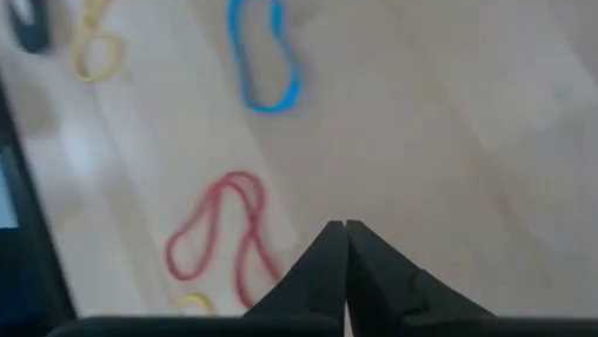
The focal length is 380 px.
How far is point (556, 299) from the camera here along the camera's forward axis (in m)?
0.143

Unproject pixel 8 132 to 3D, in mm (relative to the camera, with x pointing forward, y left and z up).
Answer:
(303, 227, 28)

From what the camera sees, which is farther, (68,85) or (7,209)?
(7,209)

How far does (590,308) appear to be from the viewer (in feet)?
0.453

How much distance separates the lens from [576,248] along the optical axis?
14.1 cm

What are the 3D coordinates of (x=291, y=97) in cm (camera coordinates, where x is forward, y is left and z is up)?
(19.4, 0.4, 3.6)

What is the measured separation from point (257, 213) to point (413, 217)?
0.081 metres

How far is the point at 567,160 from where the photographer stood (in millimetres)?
143

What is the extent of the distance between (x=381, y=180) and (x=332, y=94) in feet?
0.158

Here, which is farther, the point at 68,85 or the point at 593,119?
the point at 68,85

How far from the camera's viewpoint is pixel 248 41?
209 millimetres

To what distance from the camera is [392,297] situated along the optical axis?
0.064 meters

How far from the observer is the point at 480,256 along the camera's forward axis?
15.5cm

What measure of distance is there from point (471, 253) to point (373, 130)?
6.8 cm

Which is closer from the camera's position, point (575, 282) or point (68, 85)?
point (575, 282)

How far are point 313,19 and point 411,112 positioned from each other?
69 mm

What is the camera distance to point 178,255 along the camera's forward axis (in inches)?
8.91
